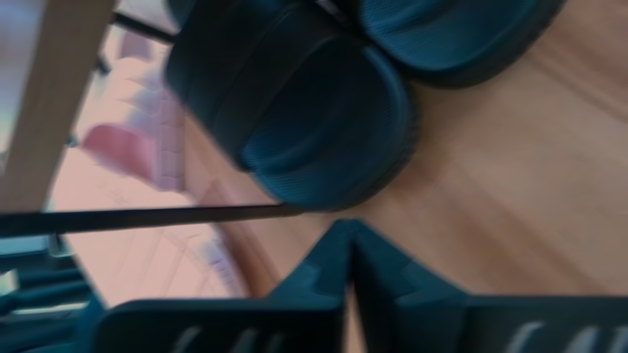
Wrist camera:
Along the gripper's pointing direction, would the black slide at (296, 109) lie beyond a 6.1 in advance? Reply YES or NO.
NO
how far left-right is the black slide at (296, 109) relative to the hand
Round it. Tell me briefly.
Roughly 1 in left for the black slide at (296, 109).
